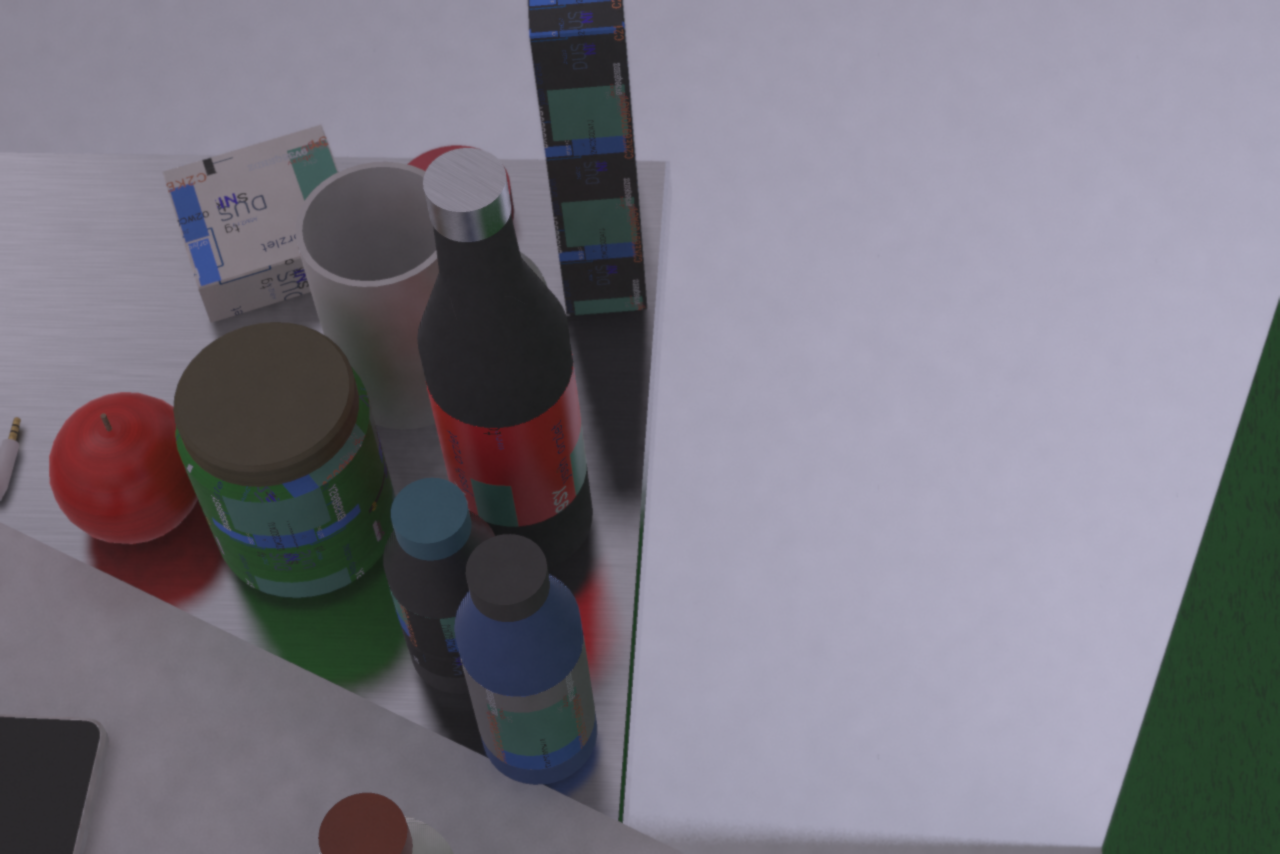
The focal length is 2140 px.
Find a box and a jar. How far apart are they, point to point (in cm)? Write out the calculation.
Box: at (589, 151), depth ≈ 92.4 cm
Jar: at (285, 458), depth ≈ 85.8 cm
Difference in the image plane ≈ 17.8 cm
Depth difference = 92.4 − 85.8 = 6.6 cm
Straight-line distance = √(difference in the image plane² + depth difference²) = √(17.8² + 6.6²) = 19.0 cm
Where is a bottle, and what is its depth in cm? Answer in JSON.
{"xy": [432, 574], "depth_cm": 84.0}
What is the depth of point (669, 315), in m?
2.106
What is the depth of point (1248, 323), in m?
2.064
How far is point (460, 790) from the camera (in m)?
0.887
